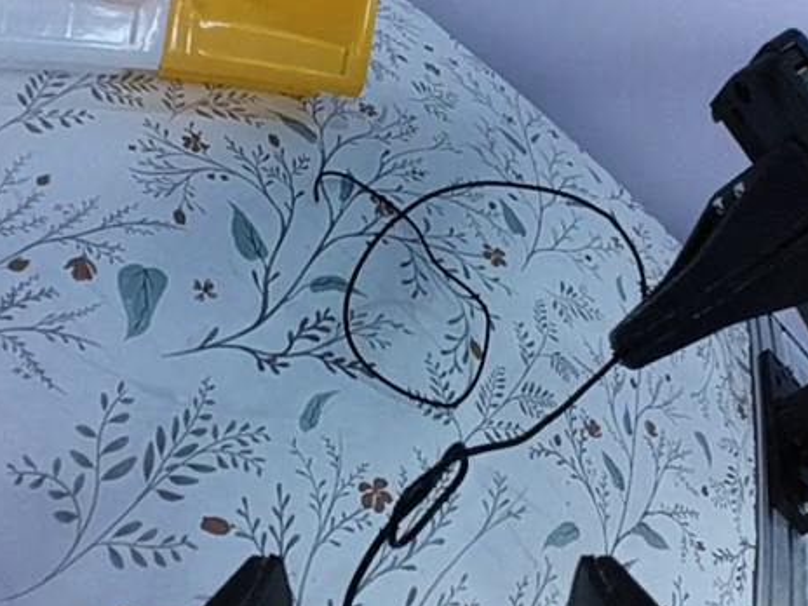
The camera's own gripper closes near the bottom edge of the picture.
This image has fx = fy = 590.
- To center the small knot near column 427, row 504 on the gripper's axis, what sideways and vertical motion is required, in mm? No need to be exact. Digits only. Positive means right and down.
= [-2, 84]
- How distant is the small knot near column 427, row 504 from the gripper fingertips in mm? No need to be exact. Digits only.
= 130
